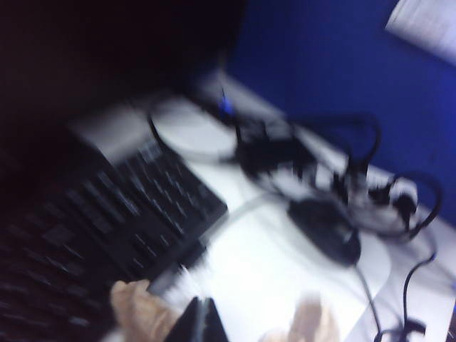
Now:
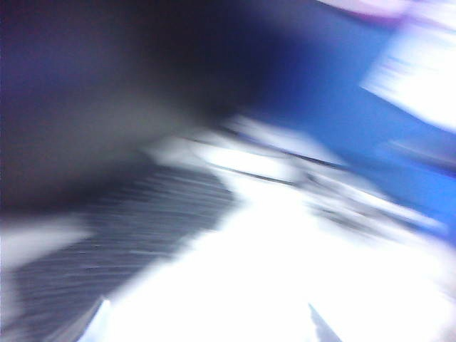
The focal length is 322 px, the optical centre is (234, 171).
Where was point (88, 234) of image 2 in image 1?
out of view
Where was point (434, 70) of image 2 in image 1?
out of view
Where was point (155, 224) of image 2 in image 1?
out of view
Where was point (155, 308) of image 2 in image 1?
out of view
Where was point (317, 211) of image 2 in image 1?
[271, 196]
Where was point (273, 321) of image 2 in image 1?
out of view
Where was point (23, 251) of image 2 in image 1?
out of view
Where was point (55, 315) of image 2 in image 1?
out of view
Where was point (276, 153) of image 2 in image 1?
[208, 113]
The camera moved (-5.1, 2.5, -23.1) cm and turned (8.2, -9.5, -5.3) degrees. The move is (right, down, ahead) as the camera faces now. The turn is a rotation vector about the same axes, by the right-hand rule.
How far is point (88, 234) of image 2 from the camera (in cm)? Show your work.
In image 1: out of view, so can't triangulate
Depth by eye ≈ 50.6 cm
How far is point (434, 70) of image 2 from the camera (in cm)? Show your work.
In image 1: out of view, so can't triangulate
Depth by eye ≈ 65.6 cm
